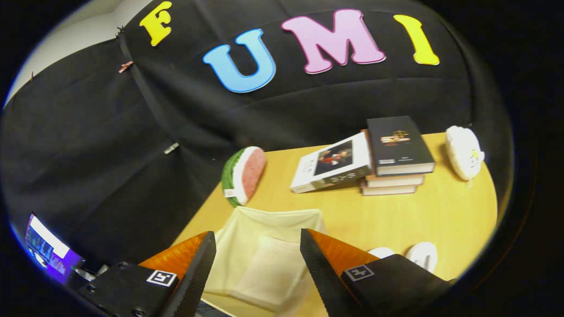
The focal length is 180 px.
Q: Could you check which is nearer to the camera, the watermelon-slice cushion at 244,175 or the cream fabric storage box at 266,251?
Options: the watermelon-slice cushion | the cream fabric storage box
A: the cream fabric storage box
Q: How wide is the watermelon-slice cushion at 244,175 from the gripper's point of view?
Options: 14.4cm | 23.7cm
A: 14.4cm
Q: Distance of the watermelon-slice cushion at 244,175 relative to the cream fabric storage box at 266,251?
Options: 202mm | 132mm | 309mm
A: 309mm
